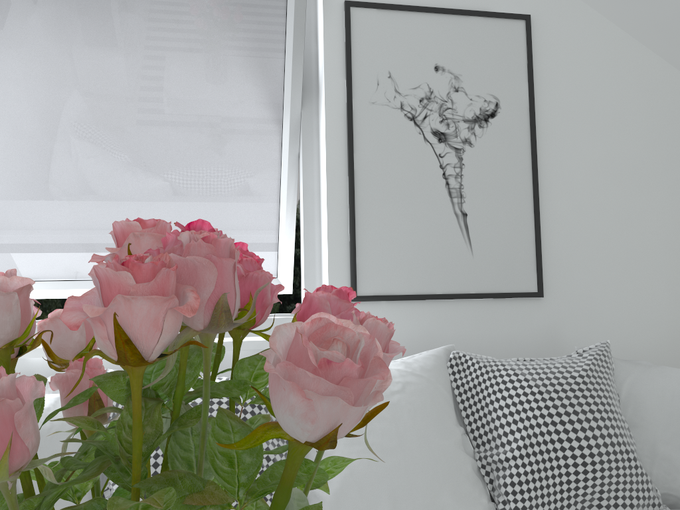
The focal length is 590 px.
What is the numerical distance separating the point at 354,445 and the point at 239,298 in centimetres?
120

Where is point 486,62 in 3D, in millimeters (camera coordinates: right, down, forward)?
(545, -718, 2193)

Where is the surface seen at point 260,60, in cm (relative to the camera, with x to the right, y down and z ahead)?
(-29, -70, 212)

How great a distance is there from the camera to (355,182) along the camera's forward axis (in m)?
2.06

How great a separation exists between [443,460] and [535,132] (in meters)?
1.30

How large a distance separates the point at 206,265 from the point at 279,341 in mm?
95

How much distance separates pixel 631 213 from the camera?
7.45ft

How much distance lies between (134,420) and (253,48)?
6.44 ft

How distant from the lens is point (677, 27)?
218 cm

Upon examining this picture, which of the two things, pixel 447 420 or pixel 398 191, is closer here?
pixel 447 420

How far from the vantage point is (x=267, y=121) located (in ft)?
7.29

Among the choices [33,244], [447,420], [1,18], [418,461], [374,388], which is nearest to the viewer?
[374,388]

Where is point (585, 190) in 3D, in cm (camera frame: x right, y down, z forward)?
(93, -24, 224)

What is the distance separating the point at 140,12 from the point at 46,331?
1832mm

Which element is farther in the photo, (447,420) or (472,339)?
(472,339)

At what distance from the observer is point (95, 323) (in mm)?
302

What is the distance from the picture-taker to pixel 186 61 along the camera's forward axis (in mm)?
2078

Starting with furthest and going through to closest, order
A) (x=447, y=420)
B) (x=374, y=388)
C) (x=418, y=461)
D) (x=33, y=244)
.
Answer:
(x=33, y=244) > (x=447, y=420) > (x=418, y=461) > (x=374, y=388)

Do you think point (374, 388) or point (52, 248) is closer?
point (374, 388)

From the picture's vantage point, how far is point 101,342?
30cm

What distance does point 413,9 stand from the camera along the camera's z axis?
2.15 meters

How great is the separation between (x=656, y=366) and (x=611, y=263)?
0.55m

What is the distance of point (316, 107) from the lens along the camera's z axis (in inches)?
86.8
